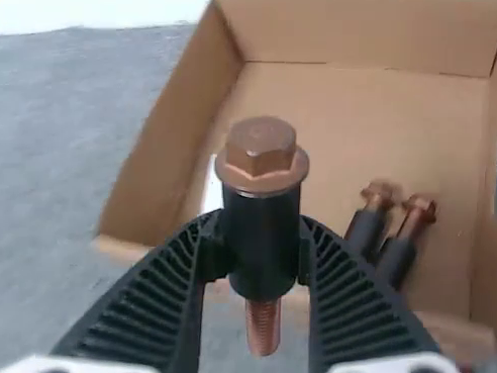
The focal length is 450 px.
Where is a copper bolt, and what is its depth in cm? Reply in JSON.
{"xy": [420, 207], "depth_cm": 26.1}
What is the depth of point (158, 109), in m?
0.271
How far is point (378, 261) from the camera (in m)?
0.252
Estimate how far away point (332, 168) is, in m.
0.301
